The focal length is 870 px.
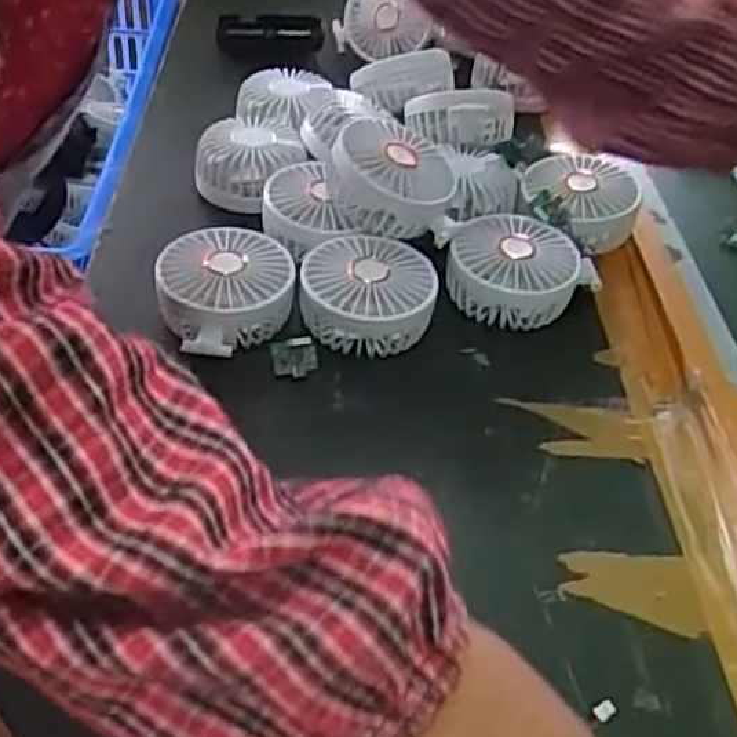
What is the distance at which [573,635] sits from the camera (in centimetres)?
43.5

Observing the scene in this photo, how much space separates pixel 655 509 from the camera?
0.496 m

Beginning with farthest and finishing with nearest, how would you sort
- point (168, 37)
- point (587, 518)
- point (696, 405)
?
point (168, 37), point (696, 405), point (587, 518)

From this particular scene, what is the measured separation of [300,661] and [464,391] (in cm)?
36.6

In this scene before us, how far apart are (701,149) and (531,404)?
7.06 inches

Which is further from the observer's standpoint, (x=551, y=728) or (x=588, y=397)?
(x=588, y=397)

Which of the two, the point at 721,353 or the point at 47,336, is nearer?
the point at 47,336

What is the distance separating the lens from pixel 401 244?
0.584 meters

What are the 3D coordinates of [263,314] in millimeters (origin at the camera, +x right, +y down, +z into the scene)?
(-66, -34, 542)

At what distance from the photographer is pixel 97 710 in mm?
211

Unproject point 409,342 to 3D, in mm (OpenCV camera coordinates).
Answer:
(27, -17, 565)

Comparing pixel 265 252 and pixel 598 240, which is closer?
pixel 265 252

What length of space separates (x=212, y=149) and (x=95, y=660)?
0.547 metres

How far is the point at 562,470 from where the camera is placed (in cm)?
51.4

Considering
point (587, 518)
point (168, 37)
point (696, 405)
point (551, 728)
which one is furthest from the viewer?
point (168, 37)

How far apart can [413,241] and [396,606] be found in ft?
1.370

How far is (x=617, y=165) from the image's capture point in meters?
0.680

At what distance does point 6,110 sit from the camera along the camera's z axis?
0.306 metres

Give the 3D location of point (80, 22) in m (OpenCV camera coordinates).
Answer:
(-0.106, -0.127, 0.310)

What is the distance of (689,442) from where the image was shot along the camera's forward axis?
0.534 meters

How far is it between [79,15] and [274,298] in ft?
0.825

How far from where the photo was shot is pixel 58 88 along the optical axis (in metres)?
0.334

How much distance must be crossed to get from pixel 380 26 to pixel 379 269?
0.420 metres
